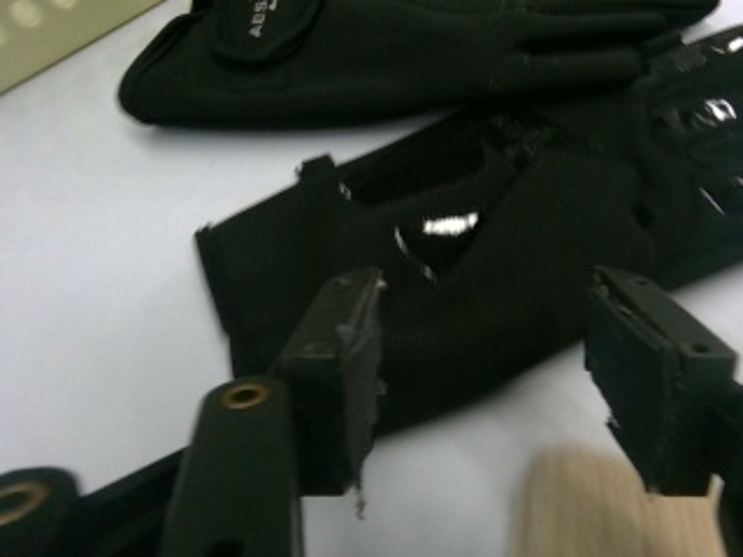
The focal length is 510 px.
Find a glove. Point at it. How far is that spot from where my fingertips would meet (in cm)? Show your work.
Where the fingertips would meet: pixel (482, 307), depth ≈ 11.2 cm
Glove: pixel (256, 63), depth ≈ 17.8 cm
Forward = object depth - fingertip depth = 17.8 - 11.2 = 6.6 cm
Right of the fingertips ≈ -7.5 cm
Down from the fingertips ≈ -8.2 cm
Straight-line distance = sqrt(forward^2 + right^2 + down^2) = sqrt(6.6^2 + (-7.5)^2 + (-8.2)^2) = 12.9 cm
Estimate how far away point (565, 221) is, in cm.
13.3
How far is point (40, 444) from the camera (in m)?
0.14
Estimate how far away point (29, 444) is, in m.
0.14
